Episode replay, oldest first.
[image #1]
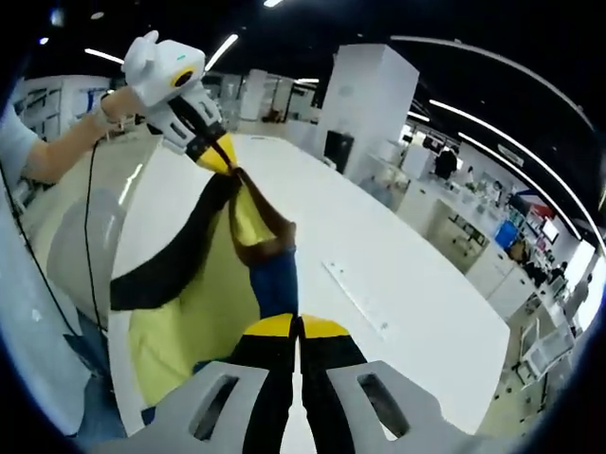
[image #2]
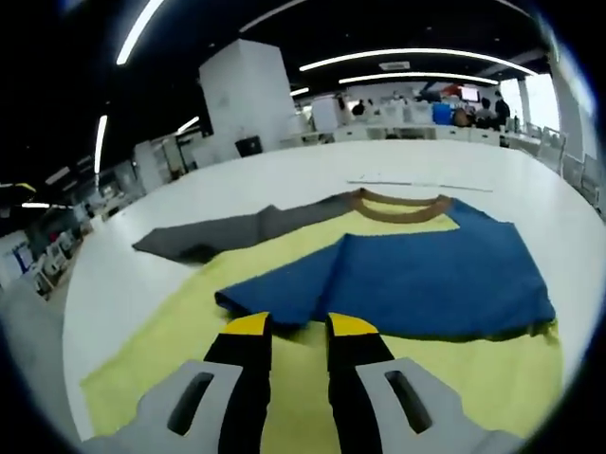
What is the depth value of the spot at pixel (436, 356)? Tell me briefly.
Close to 80 millimeters.
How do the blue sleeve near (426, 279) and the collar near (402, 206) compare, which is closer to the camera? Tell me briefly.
Pretty sure it's the blue sleeve.
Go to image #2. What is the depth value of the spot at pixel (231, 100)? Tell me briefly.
That's 2452 millimeters.
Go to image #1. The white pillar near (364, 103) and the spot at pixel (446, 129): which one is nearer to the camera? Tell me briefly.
The white pillar near (364, 103) is closer.
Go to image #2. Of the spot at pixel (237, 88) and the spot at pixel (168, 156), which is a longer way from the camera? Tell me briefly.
I'd go with the spot at pixel (168, 156).
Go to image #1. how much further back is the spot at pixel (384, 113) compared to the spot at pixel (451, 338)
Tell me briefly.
Depth difference is 2106 millimeters.
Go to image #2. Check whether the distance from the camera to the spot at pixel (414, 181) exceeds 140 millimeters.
yes
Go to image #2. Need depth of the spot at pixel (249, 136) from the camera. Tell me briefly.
Depth: 2636 millimeters.
